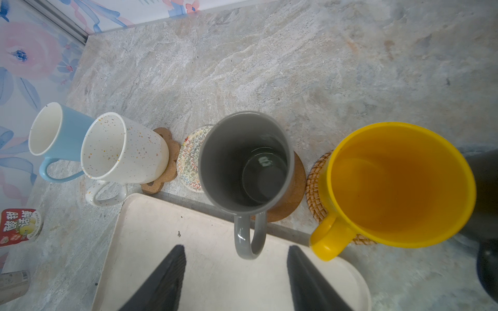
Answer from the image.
In the pointing direction, the distance still to close between the jaws and the brown disc coaster at (317,209) is 105 mm.
In the pointing direction, the distance still to close between the jaws and the grey mug at (244,183) is 142 mm.
With respect to the gripper tips, the lateral displacement of the brown disc coaster at (317,209) is 105 mm to the right.
Measured left/right from the fingertips, the grey mug at (244,183) sits 15 mm to the right.
